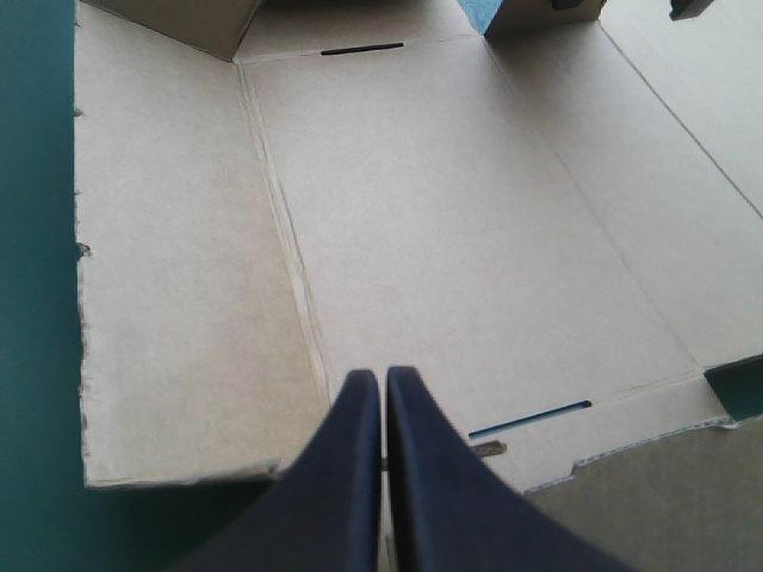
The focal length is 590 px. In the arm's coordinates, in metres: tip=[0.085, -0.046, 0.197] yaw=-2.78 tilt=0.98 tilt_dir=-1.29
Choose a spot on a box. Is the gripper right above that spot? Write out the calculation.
Box: at (453, 238)
Spot straight below the gripper: (346, 541)
Offset right in the image ≈ 0.058 m
Offset up in the image ≈ 0.150 m
Image right, in the arm's axes = (cos(yaw), sin(yaw)) = (cos(-2.78), sin(-2.78)) = (-0.935, -0.354)
Image up, in the arm's axes = (-sin(yaw), cos(yaw)) = (0.354, -0.935)
Move = offset right · image right + offset up · image up = 0.058 · (-0.935, -0.354) + 0.150 · (0.354, -0.935) = (-0.001, -0.161) m
Target = tip + move = (0.085, -0.046) + (-0.001, -0.161) = (0.084, -0.207) m
Length of the move = √((-0.001)² + (-0.161)²) = 0.161 m
Lined up (within 0.02 m)? 0.161 ≥ 0.02, so no
